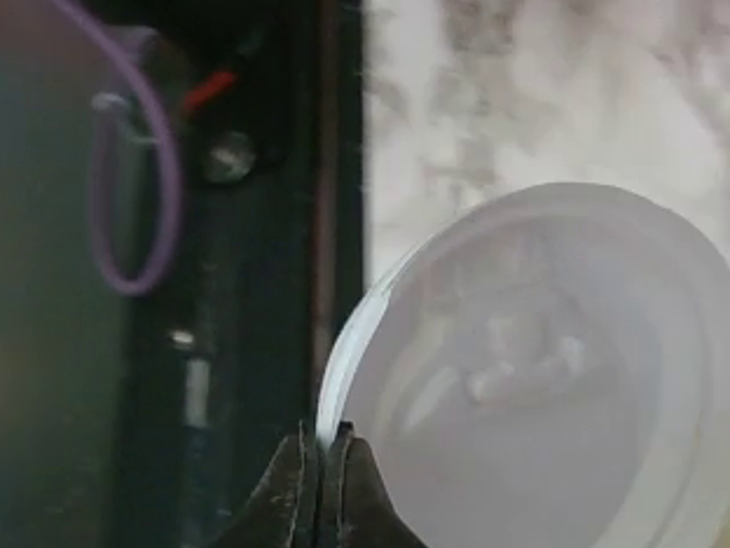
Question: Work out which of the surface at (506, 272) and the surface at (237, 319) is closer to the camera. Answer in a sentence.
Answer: For the surface at (506, 272) versus the surface at (237, 319), closer to the camera is the surface at (506, 272).

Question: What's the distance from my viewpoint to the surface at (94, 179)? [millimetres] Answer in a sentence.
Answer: The distance between the lens and the surface at (94, 179) is 569 millimetres.

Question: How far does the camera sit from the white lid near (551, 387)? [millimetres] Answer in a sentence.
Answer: The camera is separated from the white lid near (551, 387) by 171 millimetres.

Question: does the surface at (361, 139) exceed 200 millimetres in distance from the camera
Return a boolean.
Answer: true

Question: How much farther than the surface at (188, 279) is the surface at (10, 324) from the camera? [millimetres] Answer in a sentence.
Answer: Relative to the surface at (188, 279), the surface at (10, 324) is further back by 83 millimetres.

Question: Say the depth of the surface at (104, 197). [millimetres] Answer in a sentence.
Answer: The surface at (104, 197) lies at roughly 564 millimetres from the camera.

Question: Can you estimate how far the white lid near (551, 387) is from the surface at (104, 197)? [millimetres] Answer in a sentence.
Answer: Going straight from the surface at (104, 197) to the white lid near (551, 387) covers 443 millimetres.

